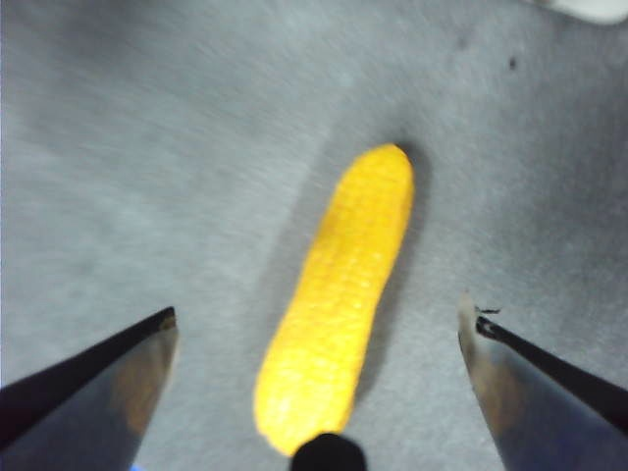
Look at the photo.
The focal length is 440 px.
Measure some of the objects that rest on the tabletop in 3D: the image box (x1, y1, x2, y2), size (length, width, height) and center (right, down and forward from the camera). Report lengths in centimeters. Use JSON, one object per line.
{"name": "yellow corn cob", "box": [254, 144, 413, 455], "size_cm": [12.7, 3.8, 4.1], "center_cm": [1.1, 2.2, 19.0]}

